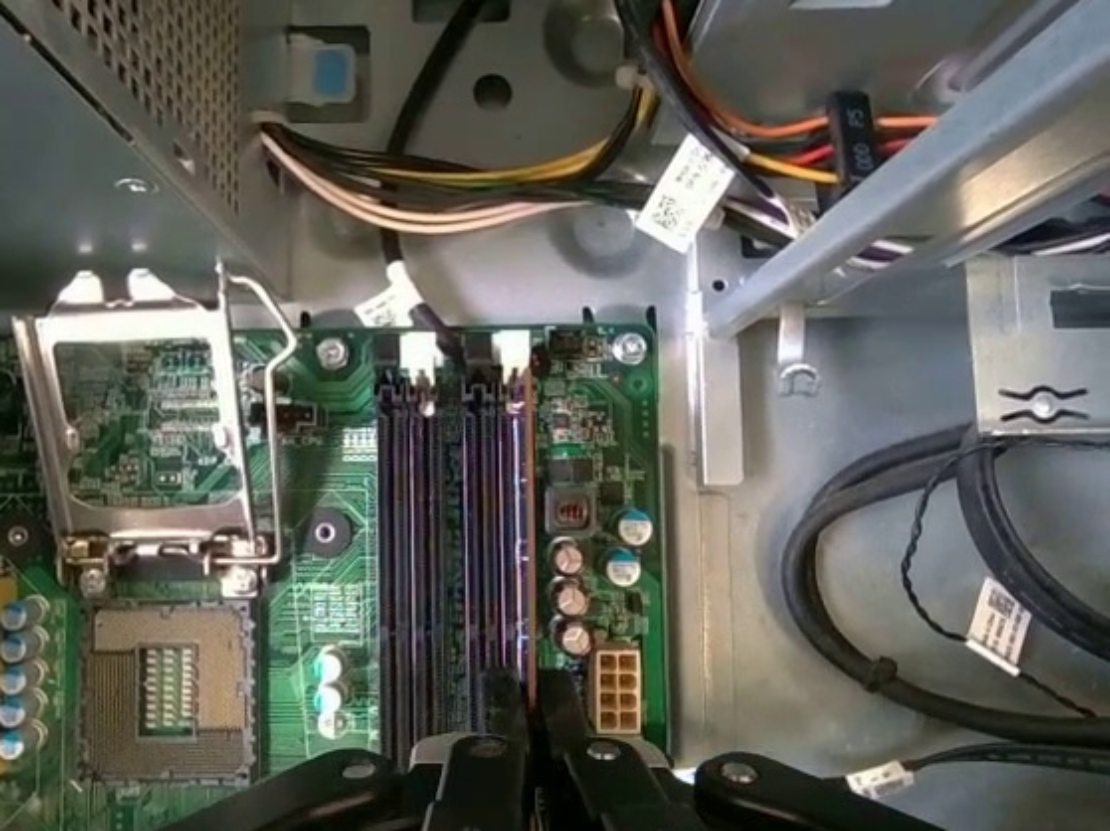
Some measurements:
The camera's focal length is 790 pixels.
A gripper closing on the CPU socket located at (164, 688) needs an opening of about 4.0 cm.
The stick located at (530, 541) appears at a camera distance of 17.7 cm.
